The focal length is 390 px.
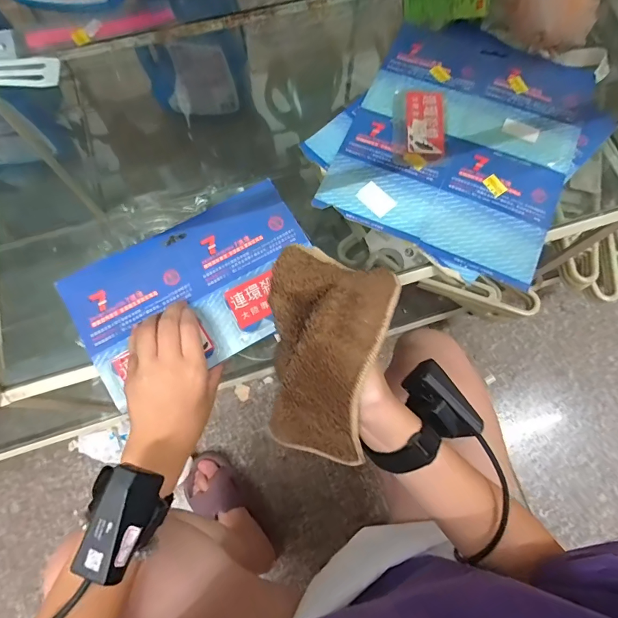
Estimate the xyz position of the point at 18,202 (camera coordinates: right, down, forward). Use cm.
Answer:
(-51.6, -18.9, 68.8)

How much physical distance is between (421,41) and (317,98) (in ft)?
2.447

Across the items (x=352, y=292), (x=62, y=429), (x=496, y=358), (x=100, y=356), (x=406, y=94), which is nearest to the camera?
(x=352, y=292)

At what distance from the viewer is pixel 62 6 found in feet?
1.608

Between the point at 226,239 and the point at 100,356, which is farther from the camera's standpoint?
the point at 226,239

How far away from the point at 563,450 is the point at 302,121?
3.732 ft

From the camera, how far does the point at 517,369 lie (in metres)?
0.828

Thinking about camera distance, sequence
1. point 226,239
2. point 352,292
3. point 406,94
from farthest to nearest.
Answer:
point 406,94
point 226,239
point 352,292

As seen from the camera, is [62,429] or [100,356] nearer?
[100,356]

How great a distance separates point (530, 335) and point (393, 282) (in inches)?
27.43

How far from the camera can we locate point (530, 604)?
24.7cm

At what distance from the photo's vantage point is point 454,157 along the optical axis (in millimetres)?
423

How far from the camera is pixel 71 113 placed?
2.866 feet

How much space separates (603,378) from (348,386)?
0.821m

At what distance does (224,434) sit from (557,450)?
0.671 metres

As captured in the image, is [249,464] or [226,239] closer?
[226,239]

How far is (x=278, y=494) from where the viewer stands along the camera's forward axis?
739 millimetres

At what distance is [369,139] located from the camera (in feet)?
1.441

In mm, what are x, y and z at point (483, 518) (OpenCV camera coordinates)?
(141, 169, 313)

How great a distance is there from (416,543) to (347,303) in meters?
0.296

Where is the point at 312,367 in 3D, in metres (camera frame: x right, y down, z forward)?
(0.003, 0.048, 0.313)

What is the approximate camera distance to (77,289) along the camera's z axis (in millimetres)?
379

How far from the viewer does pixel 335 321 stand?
296mm
